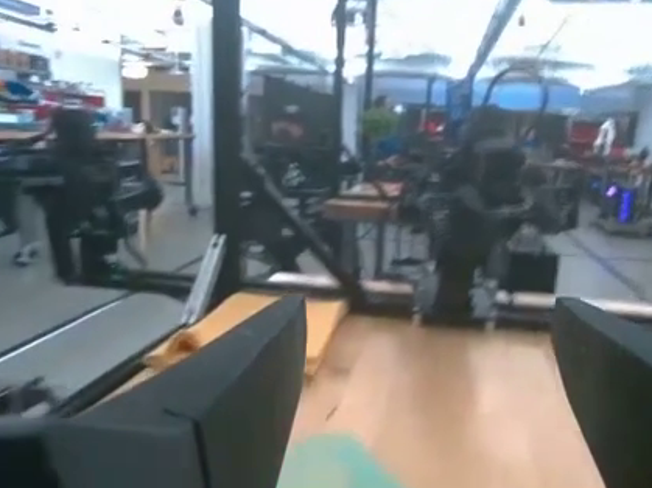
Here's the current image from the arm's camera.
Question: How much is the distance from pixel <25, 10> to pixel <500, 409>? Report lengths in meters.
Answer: around 5.423 meters

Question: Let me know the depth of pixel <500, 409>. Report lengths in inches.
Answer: around 19.7 inches

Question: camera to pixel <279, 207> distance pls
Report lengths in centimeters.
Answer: around 77.1 centimeters

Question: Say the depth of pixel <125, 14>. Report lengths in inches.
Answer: around 194.1 inches

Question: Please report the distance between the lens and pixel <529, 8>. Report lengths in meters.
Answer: around 4.338 meters

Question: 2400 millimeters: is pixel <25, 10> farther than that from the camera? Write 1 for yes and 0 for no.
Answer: 1

